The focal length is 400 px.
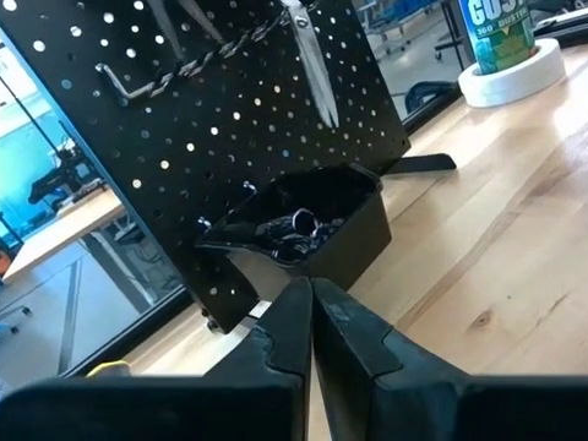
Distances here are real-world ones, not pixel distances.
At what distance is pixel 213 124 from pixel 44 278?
434.8 cm

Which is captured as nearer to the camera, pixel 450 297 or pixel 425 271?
pixel 450 297

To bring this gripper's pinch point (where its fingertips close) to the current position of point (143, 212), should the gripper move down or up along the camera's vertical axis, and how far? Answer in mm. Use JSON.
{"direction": "up", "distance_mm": 26}

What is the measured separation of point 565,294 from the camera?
0.785 feet

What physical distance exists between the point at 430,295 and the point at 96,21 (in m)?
0.29

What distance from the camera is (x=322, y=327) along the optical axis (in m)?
0.08

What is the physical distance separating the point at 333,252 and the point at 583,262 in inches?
6.18

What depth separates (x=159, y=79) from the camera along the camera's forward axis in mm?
279

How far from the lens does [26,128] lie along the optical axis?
10.424 ft

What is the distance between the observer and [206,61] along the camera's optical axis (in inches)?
11.95

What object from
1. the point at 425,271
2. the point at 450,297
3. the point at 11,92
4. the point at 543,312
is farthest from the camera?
the point at 11,92

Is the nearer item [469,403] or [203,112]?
[469,403]

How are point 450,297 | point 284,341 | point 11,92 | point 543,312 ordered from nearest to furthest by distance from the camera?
point 284,341 < point 543,312 < point 450,297 < point 11,92

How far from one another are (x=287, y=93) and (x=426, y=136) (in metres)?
0.27

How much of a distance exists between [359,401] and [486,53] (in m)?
0.56

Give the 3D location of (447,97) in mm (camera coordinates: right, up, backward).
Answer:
(227, 182, -600)

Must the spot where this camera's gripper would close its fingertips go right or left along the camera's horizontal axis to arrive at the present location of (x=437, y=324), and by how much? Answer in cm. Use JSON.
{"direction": "right", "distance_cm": 8.9}

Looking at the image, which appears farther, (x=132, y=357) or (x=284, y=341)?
(x=132, y=357)

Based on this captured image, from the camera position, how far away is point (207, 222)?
306 millimetres

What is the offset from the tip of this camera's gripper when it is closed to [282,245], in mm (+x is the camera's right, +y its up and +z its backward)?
(-13, 3, -163)

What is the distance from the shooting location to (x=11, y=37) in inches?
8.84

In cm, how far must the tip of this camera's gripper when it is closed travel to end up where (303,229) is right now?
16.5

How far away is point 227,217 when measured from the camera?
311 millimetres

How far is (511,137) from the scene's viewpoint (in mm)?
431

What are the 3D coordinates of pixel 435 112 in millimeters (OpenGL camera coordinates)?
(206, 159, -592)

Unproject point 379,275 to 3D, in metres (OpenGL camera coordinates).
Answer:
(0.070, -0.046, -0.335)

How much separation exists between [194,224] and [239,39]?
0.506ft
